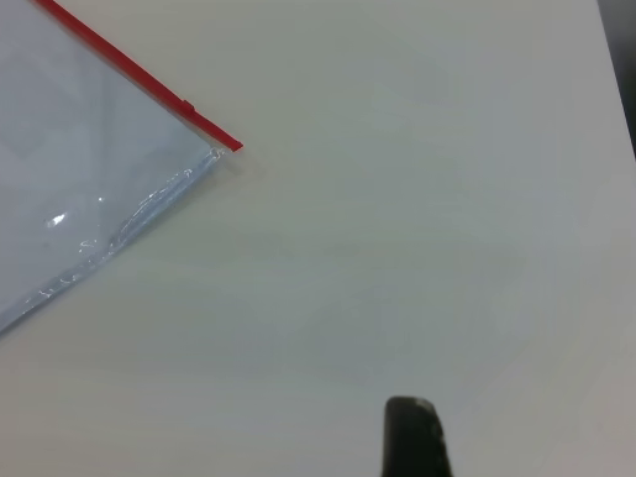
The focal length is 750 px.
Depth-wise, which is further back, the spot at pixel (388, 270) or the spot at pixel (508, 122)? spot at pixel (508, 122)
What depth does the camera see the bag at (37, 151) at? In inches, please. Number only. 22.0
Estimate how far from the lens the spot at pixel (334, 384) is. In inches, please. Number only. 19.1
Seen from the camera, which is farther off, the spot at pixel (313, 214) or the spot at pixel (219, 27)? spot at pixel (219, 27)
What's the camera depth reading for the spot at pixel (50, 4)? In inches, please. Number only. 25.1
What's the range from the camera to the spot at pixel (606, 239)? In inches, please. Number only. 22.2
Distance of the spot at pixel (606, 239) relative to the bag at (37, 151)? In inches, please. Number only. 16.8
